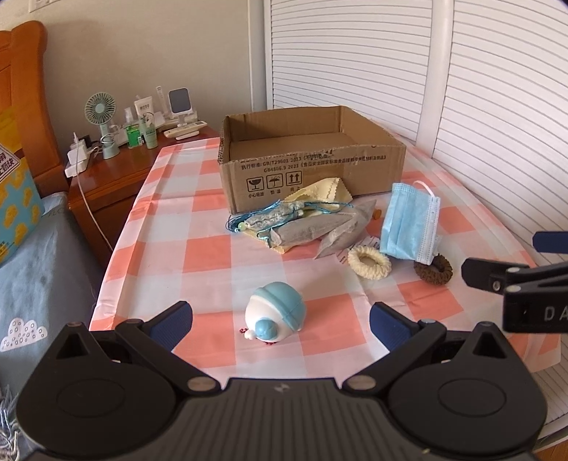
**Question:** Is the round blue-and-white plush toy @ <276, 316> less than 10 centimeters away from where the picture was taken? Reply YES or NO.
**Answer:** NO

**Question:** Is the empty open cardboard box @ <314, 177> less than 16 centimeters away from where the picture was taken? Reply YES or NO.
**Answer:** NO

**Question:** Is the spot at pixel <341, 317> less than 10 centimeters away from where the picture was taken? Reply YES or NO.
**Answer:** NO

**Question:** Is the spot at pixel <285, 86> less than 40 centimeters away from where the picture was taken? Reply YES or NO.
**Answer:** NO

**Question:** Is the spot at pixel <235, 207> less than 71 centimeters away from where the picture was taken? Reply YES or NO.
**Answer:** YES

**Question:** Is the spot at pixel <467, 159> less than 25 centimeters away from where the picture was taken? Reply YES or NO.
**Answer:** NO

